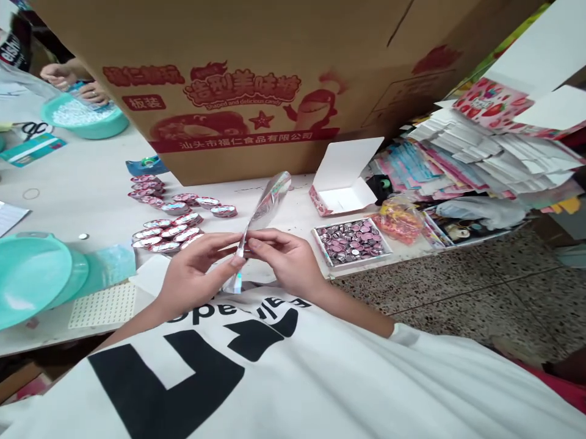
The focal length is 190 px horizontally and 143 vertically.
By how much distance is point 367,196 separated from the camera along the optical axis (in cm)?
76.2

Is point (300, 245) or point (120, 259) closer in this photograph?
point (300, 245)

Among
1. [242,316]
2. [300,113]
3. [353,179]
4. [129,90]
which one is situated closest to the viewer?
[242,316]

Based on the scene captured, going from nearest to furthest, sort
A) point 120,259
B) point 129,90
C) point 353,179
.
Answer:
1. point 129,90
2. point 120,259
3. point 353,179

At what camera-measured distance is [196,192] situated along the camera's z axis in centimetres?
72.2

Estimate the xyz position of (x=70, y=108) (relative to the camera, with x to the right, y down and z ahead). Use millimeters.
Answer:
(-919, -611, 673)

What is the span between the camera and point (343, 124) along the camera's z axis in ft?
1.949

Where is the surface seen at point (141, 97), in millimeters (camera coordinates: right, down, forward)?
(-305, -328, 348)

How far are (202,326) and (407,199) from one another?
805 millimetres

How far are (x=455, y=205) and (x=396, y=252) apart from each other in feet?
0.998

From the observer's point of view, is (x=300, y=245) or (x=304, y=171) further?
(x=304, y=171)

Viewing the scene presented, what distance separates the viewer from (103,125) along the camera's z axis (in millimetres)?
677

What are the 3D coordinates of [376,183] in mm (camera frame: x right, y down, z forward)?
(323, -193, 811)

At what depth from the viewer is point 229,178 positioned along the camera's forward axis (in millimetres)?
740

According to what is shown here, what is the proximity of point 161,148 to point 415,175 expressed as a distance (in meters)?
0.836

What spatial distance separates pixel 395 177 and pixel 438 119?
32.0 centimetres

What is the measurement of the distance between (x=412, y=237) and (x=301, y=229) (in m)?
0.396

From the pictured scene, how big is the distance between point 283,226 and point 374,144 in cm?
45.0

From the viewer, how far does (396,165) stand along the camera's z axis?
2.607 feet

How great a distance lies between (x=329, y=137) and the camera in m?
0.634

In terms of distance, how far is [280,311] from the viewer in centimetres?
21.4

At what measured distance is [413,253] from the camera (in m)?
0.760

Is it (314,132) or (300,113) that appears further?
(314,132)
